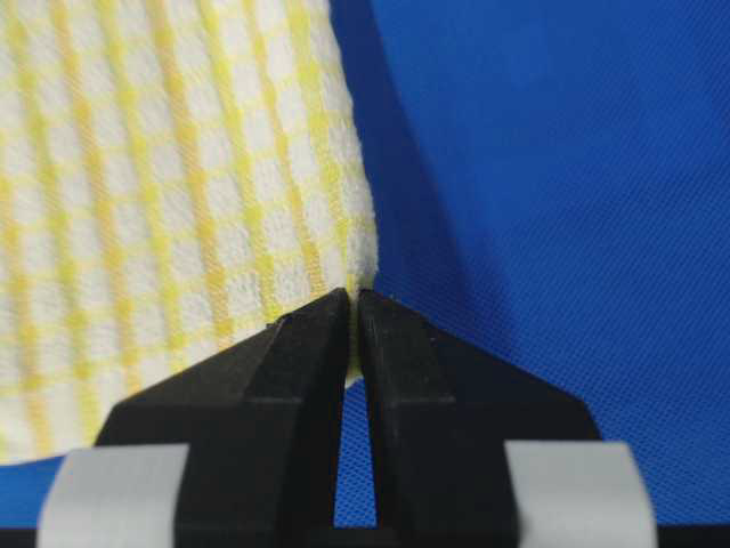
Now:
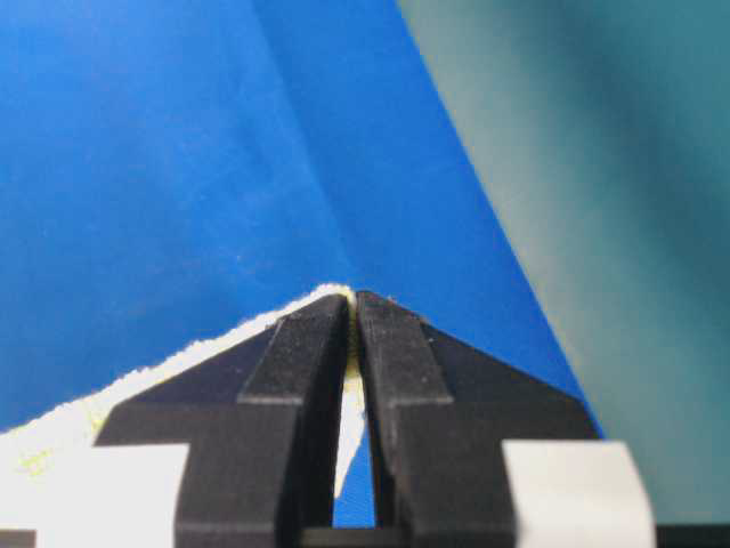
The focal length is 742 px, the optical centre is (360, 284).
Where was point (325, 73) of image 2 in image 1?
out of view
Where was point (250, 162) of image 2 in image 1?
out of view
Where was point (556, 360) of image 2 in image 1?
out of view
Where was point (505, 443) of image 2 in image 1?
on the gripper
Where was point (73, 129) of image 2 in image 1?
out of view
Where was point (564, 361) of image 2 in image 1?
out of view
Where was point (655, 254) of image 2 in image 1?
out of view
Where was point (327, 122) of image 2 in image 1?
out of view
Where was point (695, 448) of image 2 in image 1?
out of view
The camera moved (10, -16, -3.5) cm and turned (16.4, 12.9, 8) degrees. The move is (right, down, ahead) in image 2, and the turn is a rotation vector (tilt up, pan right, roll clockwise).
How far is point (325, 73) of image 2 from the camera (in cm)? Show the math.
Match in image 1: out of view, so can't triangulate
Estimated depth ≈ 36.4 cm
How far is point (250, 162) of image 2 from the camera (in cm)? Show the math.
Match in image 1: out of view, so can't triangulate
Estimated depth ≈ 34.2 cm
